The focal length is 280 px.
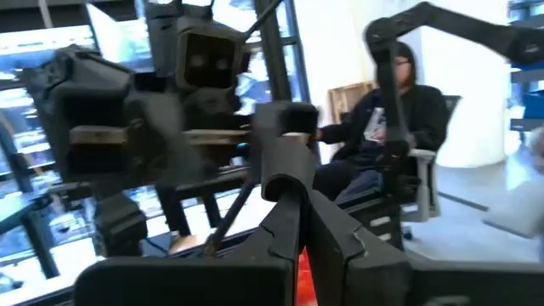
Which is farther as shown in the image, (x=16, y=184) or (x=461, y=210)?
(x=16, y=184)

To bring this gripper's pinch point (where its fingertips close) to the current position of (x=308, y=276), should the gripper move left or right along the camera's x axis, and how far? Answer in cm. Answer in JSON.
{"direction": "right", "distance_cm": 4.0}

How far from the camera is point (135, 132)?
17.3 centimetres

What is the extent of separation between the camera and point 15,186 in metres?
2.630

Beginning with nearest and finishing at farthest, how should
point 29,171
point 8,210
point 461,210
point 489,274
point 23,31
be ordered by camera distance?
point 489,274, point 8,210, point 461,210, point 23,31, point 29,171

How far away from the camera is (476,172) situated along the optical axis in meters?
2.613

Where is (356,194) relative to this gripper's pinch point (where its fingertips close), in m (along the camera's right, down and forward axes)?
(0.194, 0.077, 0.577)

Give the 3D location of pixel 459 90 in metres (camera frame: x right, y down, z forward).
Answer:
(1.755, -0.619, 2.589)

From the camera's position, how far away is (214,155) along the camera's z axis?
213 millimetres

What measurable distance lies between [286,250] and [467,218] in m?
2.322

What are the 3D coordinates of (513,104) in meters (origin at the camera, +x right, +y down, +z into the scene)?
(2.375, -0.504, 2.703)

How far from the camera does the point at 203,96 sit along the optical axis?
212 millimetres

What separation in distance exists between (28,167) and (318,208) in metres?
3.528

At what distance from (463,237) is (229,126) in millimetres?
2018

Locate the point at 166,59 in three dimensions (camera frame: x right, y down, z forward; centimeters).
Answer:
(-9.8, -8.6, 24.7)

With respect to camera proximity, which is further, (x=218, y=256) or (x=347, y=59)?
(x=347, y=59)

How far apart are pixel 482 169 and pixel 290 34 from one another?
235.0 centimetres

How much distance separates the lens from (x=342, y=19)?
2.931 meters

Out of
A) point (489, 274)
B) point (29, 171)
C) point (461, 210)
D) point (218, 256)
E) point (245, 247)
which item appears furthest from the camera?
point (29, 171)

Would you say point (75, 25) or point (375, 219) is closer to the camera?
point (375, 219)

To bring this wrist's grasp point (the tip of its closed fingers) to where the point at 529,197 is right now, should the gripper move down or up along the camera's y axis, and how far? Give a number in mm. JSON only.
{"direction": "down", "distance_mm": 81}

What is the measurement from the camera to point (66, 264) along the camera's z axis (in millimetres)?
1908

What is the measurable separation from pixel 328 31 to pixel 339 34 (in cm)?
12.6

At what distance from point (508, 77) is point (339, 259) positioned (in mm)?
3328

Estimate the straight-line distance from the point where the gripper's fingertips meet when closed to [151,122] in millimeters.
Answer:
111

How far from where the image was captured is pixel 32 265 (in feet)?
7.647

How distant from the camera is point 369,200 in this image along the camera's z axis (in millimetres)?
671
